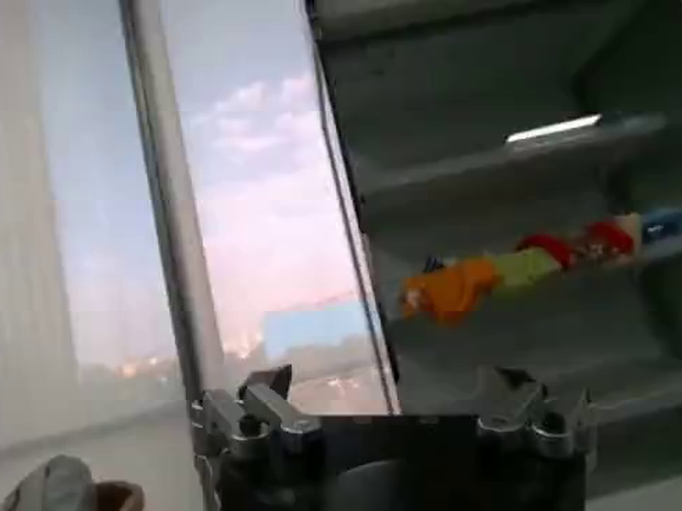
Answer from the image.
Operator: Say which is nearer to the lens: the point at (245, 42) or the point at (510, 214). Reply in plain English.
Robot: I'd say the point at (510, 214).
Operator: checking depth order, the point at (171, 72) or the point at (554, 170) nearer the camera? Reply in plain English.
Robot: The point at (554, 170) is the nearer one.
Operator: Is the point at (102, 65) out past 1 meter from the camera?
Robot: Yep
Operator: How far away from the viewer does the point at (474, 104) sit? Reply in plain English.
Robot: Somewhere near 1.62 meters.
